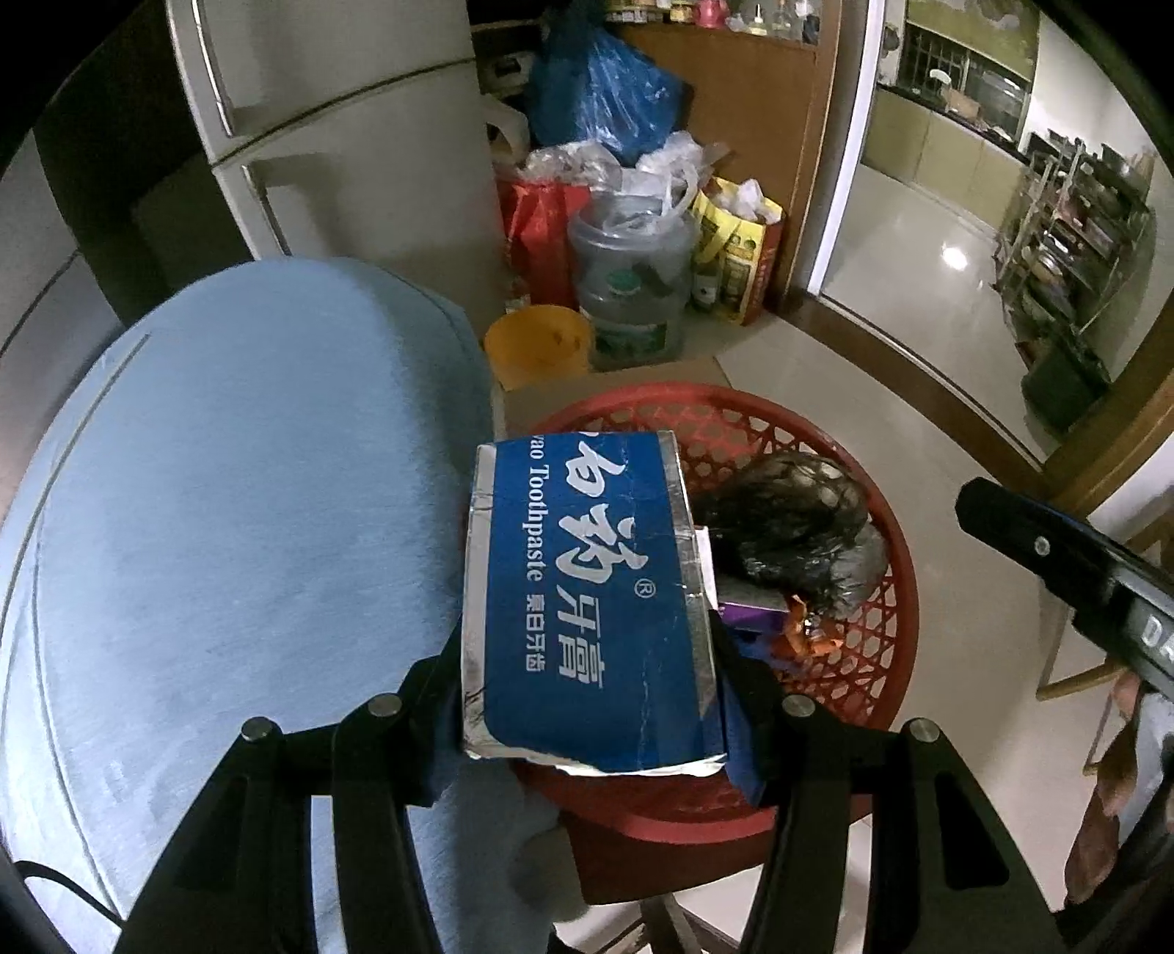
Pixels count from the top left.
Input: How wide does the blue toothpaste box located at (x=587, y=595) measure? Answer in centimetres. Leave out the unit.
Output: 5.4
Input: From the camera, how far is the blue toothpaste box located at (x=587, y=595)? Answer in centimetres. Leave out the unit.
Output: 9.8
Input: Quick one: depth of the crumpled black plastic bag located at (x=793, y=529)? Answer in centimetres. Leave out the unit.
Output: 20.2
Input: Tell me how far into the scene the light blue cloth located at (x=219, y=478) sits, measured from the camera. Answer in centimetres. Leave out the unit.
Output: 18.5
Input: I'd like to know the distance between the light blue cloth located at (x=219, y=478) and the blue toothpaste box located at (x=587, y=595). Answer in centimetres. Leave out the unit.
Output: 22.0
